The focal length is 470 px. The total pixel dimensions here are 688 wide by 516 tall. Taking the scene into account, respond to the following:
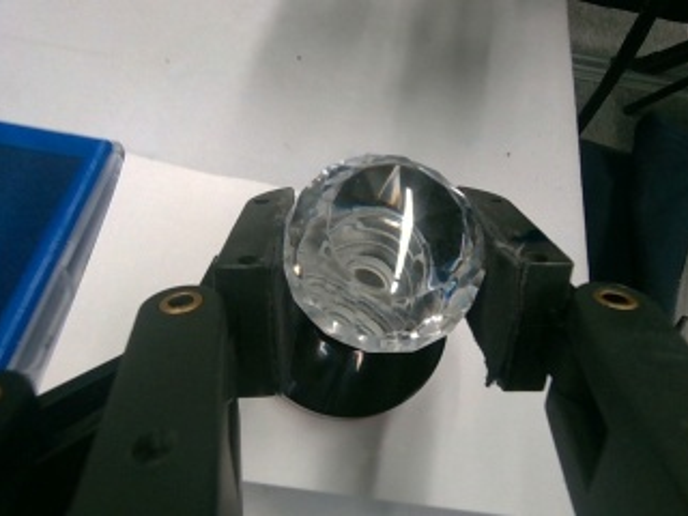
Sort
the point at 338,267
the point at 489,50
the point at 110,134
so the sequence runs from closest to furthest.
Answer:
the point at 338,267 → the point at 110,134 → the point at 489,50

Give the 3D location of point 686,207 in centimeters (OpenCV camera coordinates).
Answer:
(18.5, -2.7, 24.7)

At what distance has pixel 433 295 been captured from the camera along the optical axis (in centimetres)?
9.1

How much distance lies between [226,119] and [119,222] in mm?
61

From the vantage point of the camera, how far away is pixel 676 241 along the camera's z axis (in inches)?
9.32

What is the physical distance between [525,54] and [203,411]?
0.764 ft

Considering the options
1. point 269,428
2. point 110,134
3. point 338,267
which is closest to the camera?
point 338,267

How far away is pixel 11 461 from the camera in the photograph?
0.174 feet

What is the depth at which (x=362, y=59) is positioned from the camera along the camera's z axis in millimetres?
215

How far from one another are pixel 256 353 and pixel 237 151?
0.123m

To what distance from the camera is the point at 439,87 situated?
212 millimetres

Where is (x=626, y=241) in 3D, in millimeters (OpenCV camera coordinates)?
(155, -9, 252)

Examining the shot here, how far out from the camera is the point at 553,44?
0.757 feet

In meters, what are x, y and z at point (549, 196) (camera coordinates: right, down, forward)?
(0.085, -0.025, 0.190)

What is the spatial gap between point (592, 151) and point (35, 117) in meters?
0.300

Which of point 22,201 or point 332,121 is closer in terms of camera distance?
point 22,201

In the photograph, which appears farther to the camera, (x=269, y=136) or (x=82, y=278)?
(x=269, y=136)

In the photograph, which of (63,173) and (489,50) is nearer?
(63,173)

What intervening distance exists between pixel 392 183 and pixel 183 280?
0.091 meters

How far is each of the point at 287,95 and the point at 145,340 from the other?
0.518ft

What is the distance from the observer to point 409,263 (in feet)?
0.312

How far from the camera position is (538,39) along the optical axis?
0.759 ft

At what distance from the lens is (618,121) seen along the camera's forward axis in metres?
1.133
